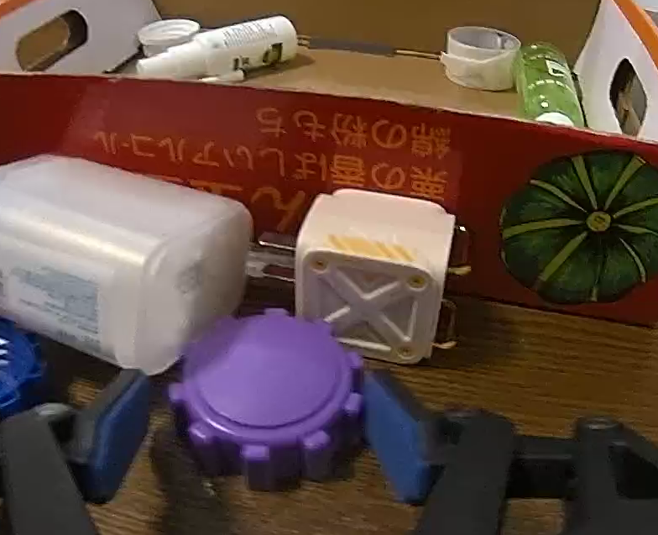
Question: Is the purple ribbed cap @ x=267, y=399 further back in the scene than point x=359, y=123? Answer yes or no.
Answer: no

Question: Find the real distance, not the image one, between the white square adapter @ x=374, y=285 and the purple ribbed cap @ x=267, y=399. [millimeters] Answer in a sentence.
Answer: A string stretched from the white square adapter @ x=374, y=285 to the purple ribbed cap @ x=267, y=399 would measure 47 mm.

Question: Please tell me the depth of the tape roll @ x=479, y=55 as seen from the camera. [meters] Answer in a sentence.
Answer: In this image, the depth of the tape roll @ x=479, y=55 is roughly 0.331 m.

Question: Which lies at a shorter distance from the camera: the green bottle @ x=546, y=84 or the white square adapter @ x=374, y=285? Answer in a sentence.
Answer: In the depth comparison of the green bottle @ x=546, y=84 and the white square adapter @ x=374, y=285, the closer one is the white square adapter.

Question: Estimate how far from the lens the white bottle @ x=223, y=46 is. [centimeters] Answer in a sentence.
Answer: Measured from the camera, the white bottle @ x=223, y=46 is 33.4 cm away.

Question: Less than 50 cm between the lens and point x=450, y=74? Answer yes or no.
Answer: yes

